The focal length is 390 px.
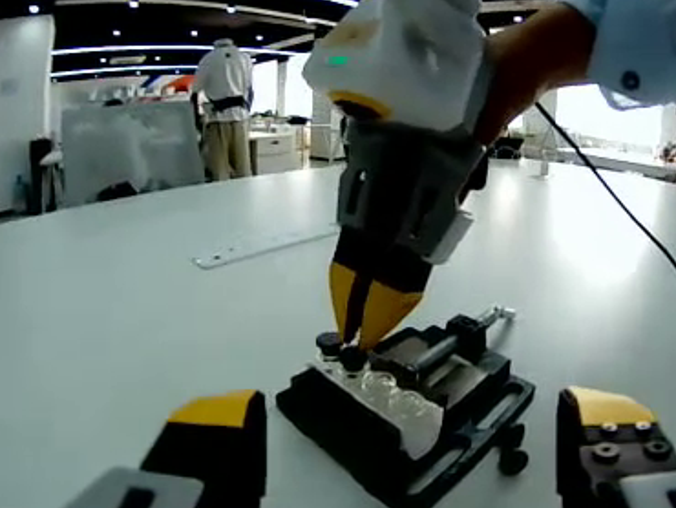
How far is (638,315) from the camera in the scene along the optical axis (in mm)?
340

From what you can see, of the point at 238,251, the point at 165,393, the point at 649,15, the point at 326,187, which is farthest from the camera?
the point at 326,187

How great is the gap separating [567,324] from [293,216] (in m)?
0.546

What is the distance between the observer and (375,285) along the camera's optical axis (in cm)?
21.0

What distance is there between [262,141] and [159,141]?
269.6 cm

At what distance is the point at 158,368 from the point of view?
1.011ft

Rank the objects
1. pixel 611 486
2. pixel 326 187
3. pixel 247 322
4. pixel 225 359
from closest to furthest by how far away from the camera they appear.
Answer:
1. pixel 611 486
2. pixel 225 359
3. pixel 247 322
4. pixel 326 187

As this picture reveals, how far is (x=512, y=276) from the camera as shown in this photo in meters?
0.468

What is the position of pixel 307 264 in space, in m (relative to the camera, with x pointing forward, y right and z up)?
(0.533, -0.042, -0.014)

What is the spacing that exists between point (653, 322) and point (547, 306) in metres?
0.132

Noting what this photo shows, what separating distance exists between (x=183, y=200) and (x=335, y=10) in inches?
219.36

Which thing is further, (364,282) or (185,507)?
(364,282)

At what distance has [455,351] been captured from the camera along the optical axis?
279 mm

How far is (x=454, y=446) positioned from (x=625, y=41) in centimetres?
26.8

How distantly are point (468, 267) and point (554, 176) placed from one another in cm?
103.7

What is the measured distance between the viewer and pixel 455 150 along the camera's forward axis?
176 mm

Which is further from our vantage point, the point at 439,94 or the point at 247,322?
the point at 247,322

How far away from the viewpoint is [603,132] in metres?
3.832

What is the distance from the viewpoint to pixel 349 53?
0.138 meters

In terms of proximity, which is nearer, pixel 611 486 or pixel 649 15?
pixel 611 486

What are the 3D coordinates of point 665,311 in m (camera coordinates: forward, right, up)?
(0.334, 0.384, -0.081)

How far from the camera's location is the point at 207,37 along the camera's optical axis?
230.21 inches

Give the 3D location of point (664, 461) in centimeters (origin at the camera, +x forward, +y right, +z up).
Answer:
(5.2, 6.6, -4.9)
